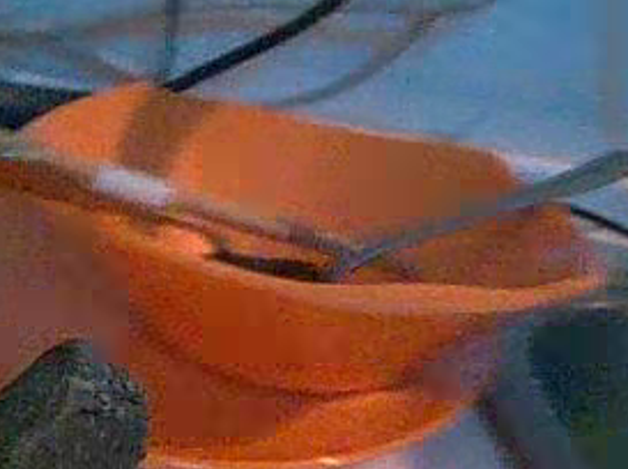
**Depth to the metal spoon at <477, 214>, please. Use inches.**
13.1 in.

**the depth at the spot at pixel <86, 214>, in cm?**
23.1 cm.

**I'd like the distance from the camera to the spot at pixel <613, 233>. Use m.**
0.511 m.

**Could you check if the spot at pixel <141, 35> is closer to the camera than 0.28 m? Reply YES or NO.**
NO.

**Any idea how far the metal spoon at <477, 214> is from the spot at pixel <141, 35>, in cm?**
19.9 cm.

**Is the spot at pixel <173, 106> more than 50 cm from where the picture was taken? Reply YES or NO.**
NO.

